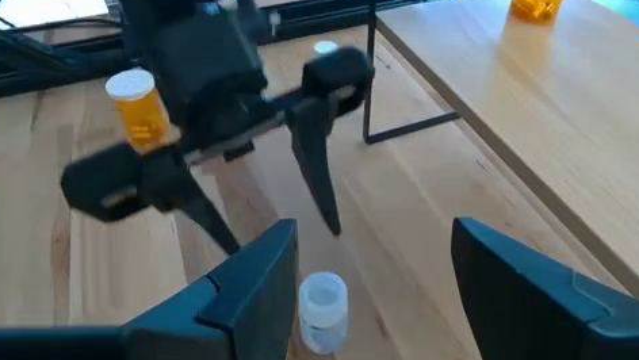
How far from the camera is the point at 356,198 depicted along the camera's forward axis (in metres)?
0.412

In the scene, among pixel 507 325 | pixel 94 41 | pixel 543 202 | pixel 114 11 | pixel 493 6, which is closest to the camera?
pixel 507 325

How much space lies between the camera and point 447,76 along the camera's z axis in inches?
11.56

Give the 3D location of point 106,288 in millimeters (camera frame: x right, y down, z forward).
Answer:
(-167, 86, 357)

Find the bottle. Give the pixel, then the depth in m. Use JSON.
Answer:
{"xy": [321, 313], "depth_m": 0.281}

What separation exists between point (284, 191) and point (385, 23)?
7.00 inches

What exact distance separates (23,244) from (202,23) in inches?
10.87

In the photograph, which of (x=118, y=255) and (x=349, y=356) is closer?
(x=349, y=356)

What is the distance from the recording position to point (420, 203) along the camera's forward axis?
406 millimetres

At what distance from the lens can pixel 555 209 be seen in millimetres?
224

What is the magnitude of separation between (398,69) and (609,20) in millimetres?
257

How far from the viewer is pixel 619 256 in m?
0.195

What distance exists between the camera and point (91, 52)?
57.9cm

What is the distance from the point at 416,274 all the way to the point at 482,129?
14.4 centimetres

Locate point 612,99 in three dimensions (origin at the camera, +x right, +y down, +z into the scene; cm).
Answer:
(18.8, -5.2, 26.8)

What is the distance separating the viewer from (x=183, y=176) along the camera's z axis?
0.252 metres

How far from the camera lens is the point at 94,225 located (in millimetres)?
400

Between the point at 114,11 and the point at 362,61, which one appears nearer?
the point at 362,61
